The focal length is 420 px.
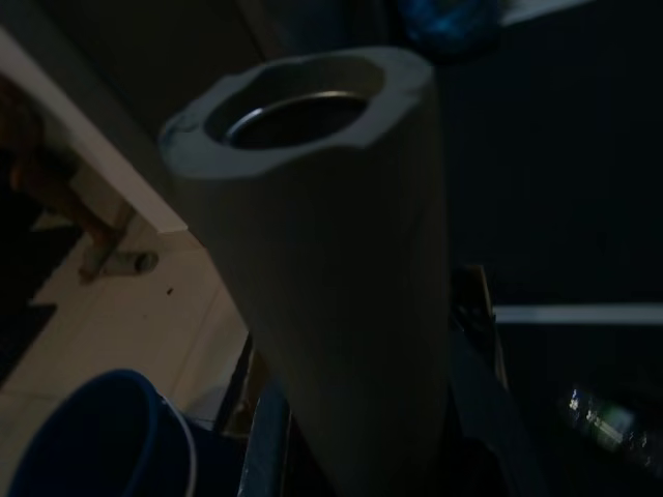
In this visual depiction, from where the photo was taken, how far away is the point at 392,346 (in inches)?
2.51

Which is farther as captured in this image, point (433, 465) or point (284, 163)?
point (433, 465)

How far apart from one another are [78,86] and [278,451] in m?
1.22

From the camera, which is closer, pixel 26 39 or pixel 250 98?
pixel 250 98

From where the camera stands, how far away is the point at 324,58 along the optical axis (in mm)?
63

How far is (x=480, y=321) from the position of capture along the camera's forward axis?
0.62 meters

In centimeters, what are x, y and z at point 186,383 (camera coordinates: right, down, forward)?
(-35.7, 34.1, 102.2)

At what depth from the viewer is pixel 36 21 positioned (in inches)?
37.47

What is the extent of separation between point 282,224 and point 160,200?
4.288ft

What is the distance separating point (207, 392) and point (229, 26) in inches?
32.54

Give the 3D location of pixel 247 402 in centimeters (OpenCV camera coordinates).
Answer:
(-14.8, 27.3, 72.1)

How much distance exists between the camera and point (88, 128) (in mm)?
1066

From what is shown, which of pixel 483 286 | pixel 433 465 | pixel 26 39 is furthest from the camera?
pixel 26 39

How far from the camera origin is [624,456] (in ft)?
1.97

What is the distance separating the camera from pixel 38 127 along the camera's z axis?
1058mm

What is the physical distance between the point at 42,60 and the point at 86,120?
149mm

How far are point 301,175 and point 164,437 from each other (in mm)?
724

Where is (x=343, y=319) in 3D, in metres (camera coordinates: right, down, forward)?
(0.002, 0.011, 0.059)

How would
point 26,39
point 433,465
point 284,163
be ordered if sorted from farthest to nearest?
point 26,39, point 433,465, point 284,163

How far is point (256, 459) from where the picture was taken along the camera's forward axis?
2.54 inches

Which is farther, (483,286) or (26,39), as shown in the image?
(26,39)

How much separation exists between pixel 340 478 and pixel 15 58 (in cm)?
121.0

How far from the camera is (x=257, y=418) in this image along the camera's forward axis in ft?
0.24
